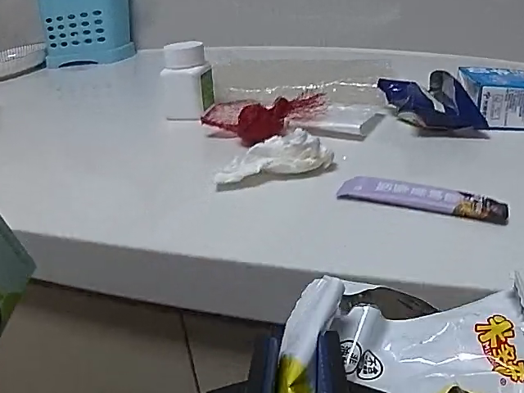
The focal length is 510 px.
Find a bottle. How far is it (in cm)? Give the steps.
Position in the image: (186, 78)
Edges: (160, 82), (212, 78)
Apparent span = sqrt((212 - 160)**2 + (82 - 78)**2) = 52 px
True span ~ 4.7 cm
Distance from the camera = focal length * true span / apparent span = 510 * 4.7 / 52 = 46.1 cm
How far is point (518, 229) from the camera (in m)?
0.269
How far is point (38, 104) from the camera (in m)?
0.553
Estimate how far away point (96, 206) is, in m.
0.309
